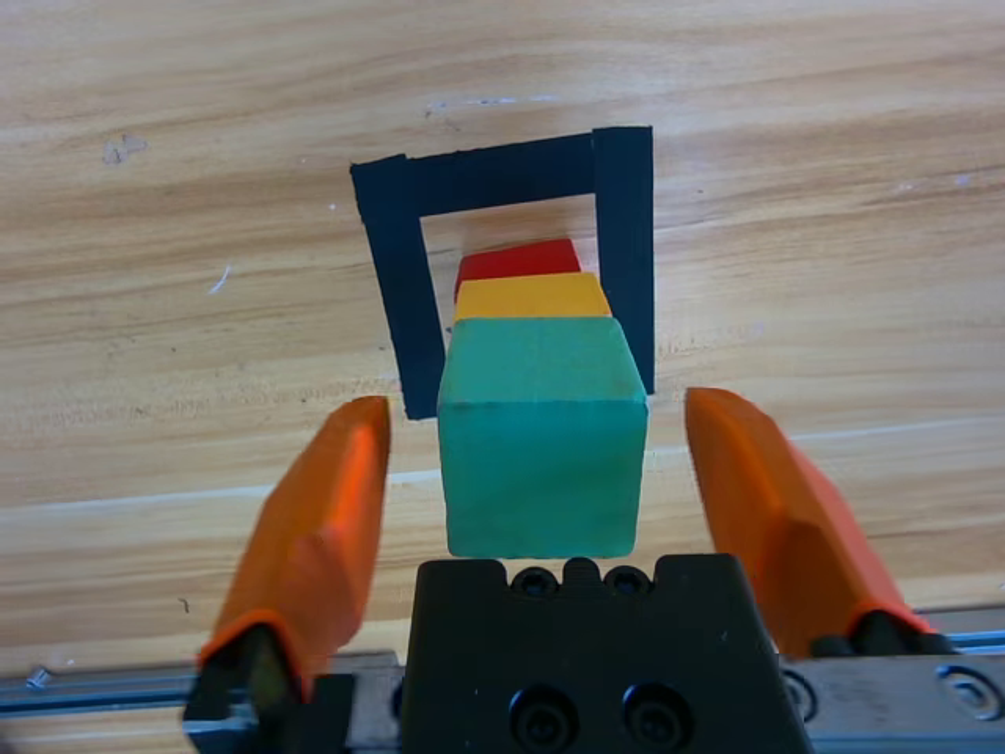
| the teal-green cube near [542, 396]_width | 4 centimetres |
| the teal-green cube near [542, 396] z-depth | 12 centimetres |
